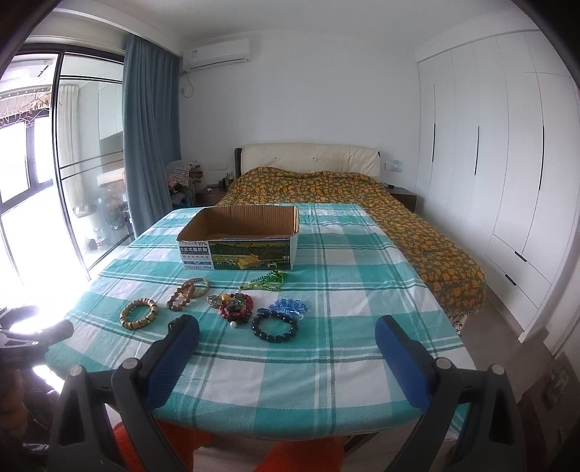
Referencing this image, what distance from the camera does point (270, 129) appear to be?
93.82 inches

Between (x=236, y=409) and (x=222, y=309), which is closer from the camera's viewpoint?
(x=236, y=409)

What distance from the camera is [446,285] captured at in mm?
877

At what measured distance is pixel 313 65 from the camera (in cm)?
196.7

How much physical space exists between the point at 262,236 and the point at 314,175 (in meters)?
1.86

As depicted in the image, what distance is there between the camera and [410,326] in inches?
13.05

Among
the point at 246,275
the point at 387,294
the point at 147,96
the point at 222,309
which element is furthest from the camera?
the point at 147,96

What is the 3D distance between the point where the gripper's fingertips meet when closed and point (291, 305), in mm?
280

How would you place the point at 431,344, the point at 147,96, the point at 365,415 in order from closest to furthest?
the point at 365,415 < the point at 431,344 < the point at 147,96

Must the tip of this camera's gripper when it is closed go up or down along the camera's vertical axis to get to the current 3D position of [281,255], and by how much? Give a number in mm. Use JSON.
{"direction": "up", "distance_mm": 28}

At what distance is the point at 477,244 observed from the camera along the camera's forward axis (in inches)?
58.85

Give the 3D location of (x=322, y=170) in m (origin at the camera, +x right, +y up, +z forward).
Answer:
(0.420, 0.927, 2.427)

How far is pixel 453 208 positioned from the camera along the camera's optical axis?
1.85 meters

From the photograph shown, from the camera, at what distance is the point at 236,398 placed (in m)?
0.24

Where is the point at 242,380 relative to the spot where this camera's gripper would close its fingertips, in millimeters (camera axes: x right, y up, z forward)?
(-61, -142, 139)

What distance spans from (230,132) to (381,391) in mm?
2843

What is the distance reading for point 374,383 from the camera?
25.1 cm

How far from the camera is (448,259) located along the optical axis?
1.03 metres

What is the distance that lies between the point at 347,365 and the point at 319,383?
51 millimetres

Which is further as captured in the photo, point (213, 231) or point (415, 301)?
point (213, 231)

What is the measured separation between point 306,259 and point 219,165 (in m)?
2.50

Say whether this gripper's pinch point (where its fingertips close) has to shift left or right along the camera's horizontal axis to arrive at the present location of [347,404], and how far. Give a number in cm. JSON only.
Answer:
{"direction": "right", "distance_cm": 7.8}

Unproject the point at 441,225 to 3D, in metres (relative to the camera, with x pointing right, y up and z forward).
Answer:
(1.784, 0.296, 2.090)

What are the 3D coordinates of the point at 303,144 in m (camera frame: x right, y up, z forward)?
(0.199, 1.231, 2.362)

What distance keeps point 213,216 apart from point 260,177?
5.767 feet

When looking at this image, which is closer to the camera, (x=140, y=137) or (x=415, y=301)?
(x=415, y=301)

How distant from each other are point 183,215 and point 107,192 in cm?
218.1
